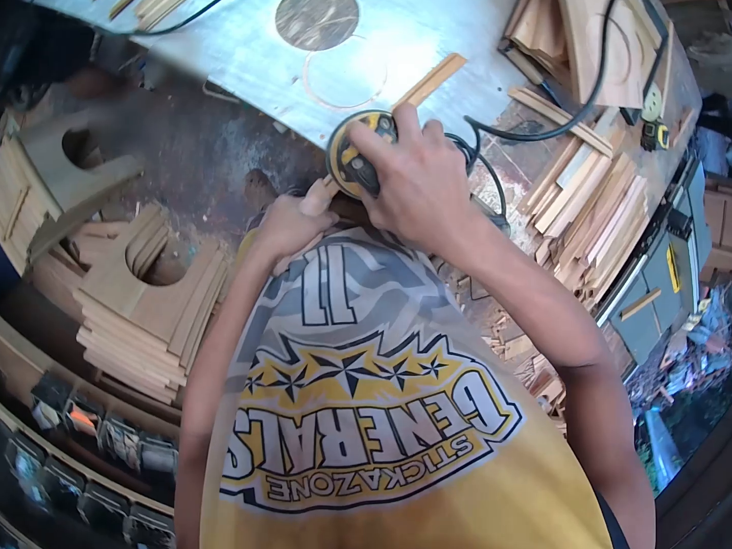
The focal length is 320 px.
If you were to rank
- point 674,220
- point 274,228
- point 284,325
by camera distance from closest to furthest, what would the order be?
point 284,325
point 274,228
point 674,220

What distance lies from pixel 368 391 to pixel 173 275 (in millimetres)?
1332

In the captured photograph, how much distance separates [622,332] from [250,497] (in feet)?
3.411

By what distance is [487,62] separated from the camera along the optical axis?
0.371 metres

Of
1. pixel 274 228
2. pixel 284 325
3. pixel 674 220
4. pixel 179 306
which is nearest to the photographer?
pixel 284 325

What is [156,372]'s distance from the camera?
76.5 centimetres

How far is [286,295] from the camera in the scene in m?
0.319

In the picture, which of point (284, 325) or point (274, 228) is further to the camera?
point (274, 228)

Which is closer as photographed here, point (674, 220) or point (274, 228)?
point (274, 228)

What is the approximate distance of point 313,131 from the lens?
38.4 cm

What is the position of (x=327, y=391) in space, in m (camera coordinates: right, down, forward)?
(-0.030, 0.087, 0.224)

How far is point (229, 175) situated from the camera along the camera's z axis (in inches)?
44.27

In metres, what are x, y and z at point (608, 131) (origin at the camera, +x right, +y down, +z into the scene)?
(0.447, -0.280, 0.417)

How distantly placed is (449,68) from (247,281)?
15.12 inches

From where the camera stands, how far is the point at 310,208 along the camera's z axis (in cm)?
39.8

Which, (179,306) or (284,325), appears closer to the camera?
(284,325)

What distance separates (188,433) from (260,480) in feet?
0.542

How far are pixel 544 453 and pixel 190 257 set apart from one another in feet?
4.490

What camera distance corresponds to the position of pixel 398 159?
0.811 feet

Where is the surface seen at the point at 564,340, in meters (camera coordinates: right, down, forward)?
(0.195, 0.065, 0.262)

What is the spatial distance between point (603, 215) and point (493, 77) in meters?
0.313

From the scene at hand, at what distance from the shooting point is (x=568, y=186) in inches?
17.84

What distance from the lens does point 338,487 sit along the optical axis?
0.158 meters
